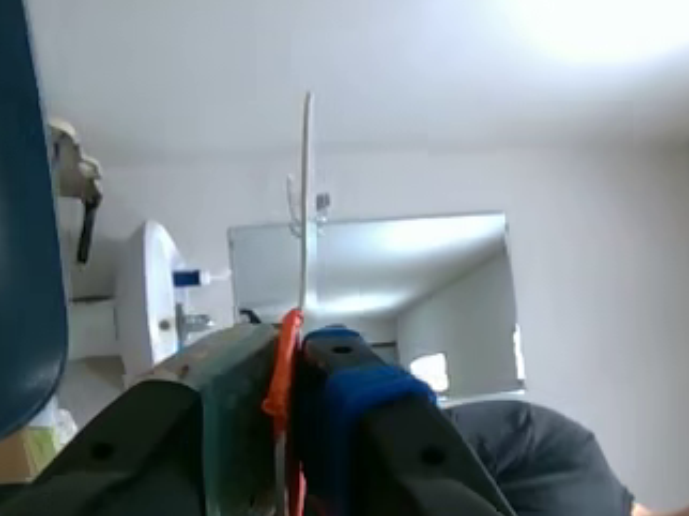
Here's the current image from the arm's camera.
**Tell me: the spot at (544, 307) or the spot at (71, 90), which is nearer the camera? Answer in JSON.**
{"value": "spot at (71, 90)"}

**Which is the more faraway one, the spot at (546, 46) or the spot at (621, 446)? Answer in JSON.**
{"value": "spot at (621, 446)"}

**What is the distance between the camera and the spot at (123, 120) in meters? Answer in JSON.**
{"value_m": 2.52}

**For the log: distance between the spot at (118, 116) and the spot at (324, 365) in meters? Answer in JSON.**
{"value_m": 2.50}

